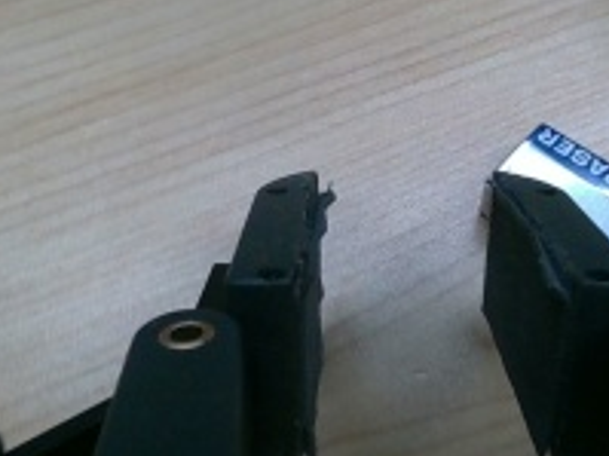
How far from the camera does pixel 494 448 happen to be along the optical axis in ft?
0.344

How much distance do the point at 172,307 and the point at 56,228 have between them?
0.100ft

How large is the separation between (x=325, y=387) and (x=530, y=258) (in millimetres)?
48

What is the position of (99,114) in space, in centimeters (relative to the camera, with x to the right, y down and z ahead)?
(-4.4, -2.5, 14.5)

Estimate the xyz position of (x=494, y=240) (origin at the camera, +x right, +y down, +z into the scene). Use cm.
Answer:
(2.6, 0.2, 9.1)

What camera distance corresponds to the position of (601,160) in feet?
0.367

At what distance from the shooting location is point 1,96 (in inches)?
5.92

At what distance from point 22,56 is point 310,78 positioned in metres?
0.068

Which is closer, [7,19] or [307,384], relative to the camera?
[307,384]

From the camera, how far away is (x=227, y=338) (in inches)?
2.71

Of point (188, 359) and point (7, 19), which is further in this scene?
point (7, 19)

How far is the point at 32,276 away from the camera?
129 millimetres

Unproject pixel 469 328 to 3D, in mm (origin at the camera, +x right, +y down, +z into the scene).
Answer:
(29, 17, 114)

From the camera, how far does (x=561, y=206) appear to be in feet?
0.273

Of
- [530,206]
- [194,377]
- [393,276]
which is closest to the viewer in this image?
[194,377]

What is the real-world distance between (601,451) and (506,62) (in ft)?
0.290

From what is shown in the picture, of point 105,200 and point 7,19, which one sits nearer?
point 105,200

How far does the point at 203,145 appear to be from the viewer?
13.8 centimetres

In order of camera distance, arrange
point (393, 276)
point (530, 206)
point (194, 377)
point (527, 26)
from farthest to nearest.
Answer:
point (527, 26)
point (393, 276)
point (530, 206)
point (194, 377)

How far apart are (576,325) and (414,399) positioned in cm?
4.5

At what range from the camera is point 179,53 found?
0.150 m

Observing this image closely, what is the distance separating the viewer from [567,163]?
113mm
